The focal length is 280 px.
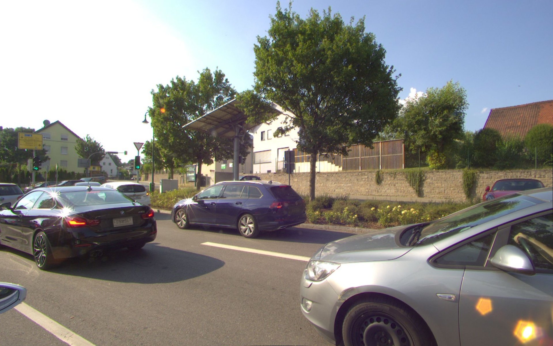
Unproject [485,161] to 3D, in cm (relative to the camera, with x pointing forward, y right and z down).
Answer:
(1905, 1406, -111)

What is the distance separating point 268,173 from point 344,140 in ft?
104

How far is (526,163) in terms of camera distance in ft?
58.7

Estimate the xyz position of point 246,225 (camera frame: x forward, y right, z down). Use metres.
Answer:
(7.48, -0.79, 1.19)

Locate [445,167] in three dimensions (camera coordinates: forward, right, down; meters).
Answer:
(21.22, 12.65, -0.77)

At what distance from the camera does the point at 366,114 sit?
9168 mm

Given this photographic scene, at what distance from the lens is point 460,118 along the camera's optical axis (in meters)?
21.1

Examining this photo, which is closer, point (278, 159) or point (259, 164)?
point (278, 159)

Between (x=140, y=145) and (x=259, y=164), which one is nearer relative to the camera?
(x=140, y=145)

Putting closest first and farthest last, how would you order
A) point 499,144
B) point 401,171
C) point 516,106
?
1. point 499,144
2. point 401,171
3. point 516,106

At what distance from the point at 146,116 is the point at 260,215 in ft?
63.0

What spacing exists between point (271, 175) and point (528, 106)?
3247 centimetres

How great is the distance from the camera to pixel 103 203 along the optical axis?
5252 millimetres

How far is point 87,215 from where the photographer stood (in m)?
4.74

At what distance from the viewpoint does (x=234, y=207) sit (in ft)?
25.1

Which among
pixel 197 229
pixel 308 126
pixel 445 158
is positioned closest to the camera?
pixel 197 229

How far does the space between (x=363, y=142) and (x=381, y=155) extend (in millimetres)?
16213

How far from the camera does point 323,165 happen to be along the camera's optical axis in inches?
1223

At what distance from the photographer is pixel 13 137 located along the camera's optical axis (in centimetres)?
4121

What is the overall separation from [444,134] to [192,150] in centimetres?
1761

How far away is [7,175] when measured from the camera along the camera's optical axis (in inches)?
1701

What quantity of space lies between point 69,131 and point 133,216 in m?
70.0

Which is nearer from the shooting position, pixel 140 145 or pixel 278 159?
pixel 140 145
